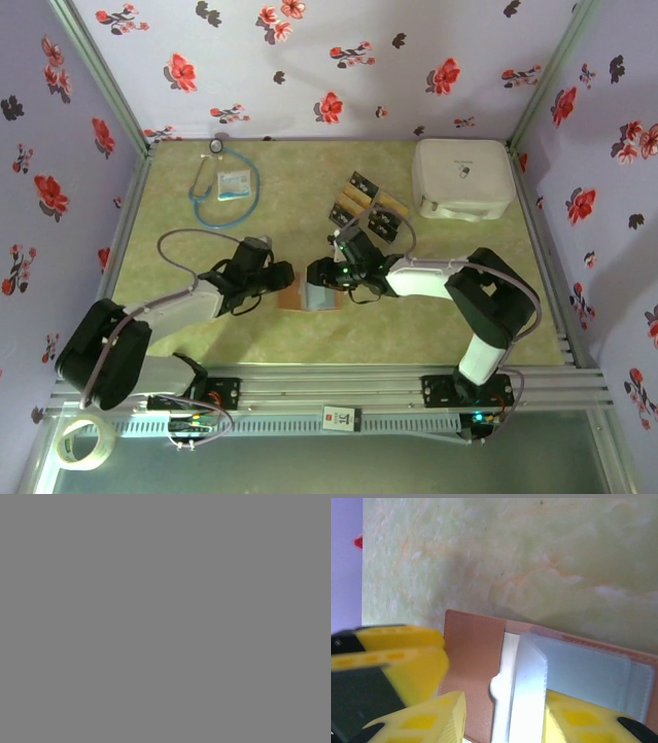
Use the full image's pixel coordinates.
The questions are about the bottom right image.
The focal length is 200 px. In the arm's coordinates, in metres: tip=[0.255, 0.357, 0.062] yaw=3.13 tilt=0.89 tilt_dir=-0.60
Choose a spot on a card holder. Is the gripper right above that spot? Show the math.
Card holder: pixel (471, 646)
Going straight down, the gripper lands at: (545, 681)
Offset right in the picture ~ -0.066 m
Offset up in the picture ~ 0.017 m
Picture right, in the arm's axes = (cos(yaw), sin(yaw)) = (cos(3.13), sin(3.13)) = (-1.000, 0.012)
Picture up, in the arm's axes = (-sin(yaw), cos(yaw)) = (-0.012, -1.000)
Move = offset right * picture right + offset up * picture up = -0.066 * (-1.000, 0.012) + 0.017 * (-0.012, -1.000) = (0.066, -0.018) m
New position = tip + move = (0.255, 0.357) + (0.066, -0.018) = (0.321, 0.339) m
Distance to move = sqrt(0.066**2 + (-0.018)**2) = 0.068 m
Lined up (within 0.02 m)? 0.068 >= 0.02, so no
